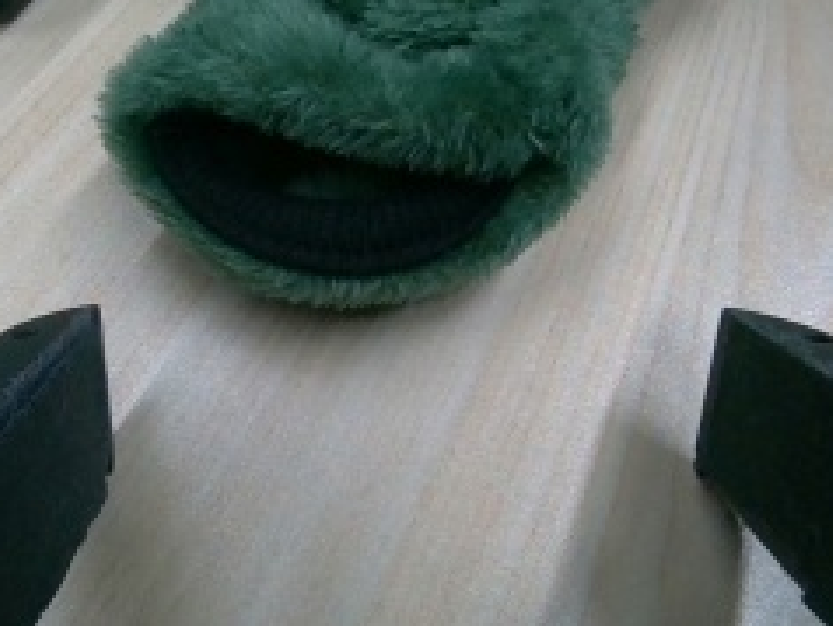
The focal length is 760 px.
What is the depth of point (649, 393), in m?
0.108
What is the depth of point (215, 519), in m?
0.100
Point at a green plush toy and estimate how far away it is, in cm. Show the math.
Position in the image: (358, 120)
Endpoints: (106, 96), (610, 96)
Span in pixels = 610 - 106 = 504 px
Actual span: about 6.6 cm
Depth = focal length * actual span / span in pixels = 760 * 6.6 / 504 = 10.0 cm
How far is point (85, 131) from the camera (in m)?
0.130
